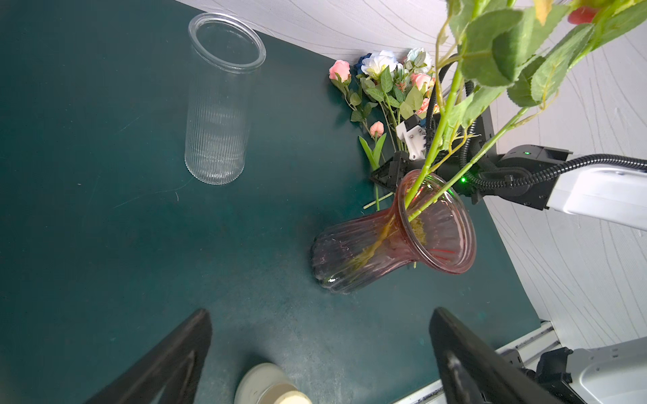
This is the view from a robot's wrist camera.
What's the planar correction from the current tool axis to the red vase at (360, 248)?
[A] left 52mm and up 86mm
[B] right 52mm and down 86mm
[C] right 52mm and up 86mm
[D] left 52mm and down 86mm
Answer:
B
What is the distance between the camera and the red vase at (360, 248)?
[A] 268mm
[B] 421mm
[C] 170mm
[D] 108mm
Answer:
A
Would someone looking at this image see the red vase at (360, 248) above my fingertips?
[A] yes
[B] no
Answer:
A
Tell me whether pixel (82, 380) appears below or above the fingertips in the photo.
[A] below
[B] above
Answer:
A
